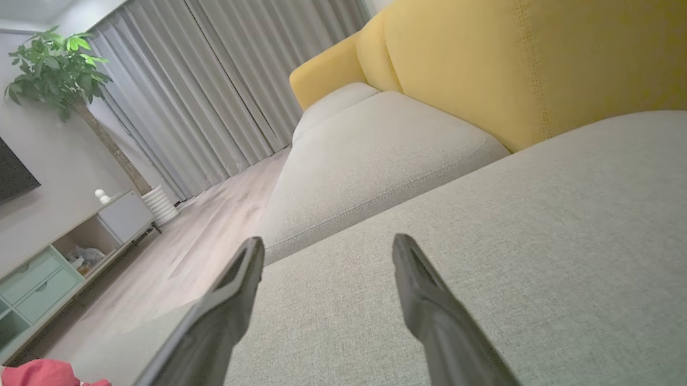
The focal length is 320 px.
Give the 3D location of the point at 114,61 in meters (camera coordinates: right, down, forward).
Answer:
(-2.422, -1.402, 3.300)

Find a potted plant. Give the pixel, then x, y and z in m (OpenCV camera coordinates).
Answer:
(57, 68), at (-2.297, -1.010, 2.451)

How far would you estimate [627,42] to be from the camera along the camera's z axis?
0.476m

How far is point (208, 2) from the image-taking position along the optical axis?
3.174 m

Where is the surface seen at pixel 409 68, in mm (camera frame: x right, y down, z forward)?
(238, -450, 1216)

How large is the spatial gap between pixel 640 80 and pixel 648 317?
47.6 centimetres

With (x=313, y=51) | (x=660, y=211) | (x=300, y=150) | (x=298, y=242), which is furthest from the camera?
(x=313, y=51)

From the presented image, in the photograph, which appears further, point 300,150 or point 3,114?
point 3,114

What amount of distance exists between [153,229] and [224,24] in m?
2.191

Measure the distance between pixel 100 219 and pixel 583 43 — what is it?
9.450ft

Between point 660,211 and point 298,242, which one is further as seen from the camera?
point 298,242

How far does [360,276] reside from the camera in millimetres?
323

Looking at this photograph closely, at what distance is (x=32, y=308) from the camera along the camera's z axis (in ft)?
5.251

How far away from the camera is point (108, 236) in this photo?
92.47 inches

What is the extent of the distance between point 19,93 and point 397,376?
359.8 centimetres

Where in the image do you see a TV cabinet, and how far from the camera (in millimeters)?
(39, 273), 1728 millimeters

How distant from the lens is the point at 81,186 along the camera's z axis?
8.716 feet

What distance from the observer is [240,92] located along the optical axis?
3475mm

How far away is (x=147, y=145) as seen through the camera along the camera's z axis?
3.606m
